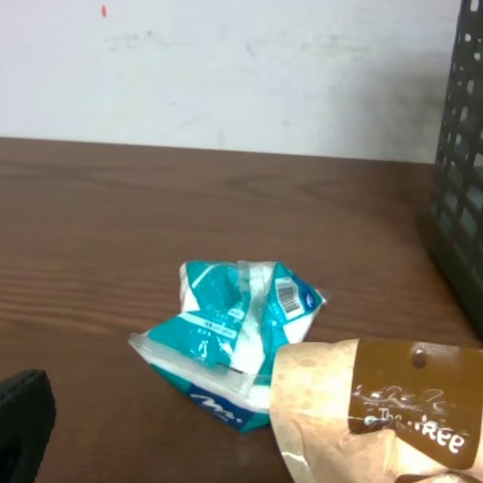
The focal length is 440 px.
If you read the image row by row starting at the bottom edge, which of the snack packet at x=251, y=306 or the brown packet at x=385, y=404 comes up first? the brown packet
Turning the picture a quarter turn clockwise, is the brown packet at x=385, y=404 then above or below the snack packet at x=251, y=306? below
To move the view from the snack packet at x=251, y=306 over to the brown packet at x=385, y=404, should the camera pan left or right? right
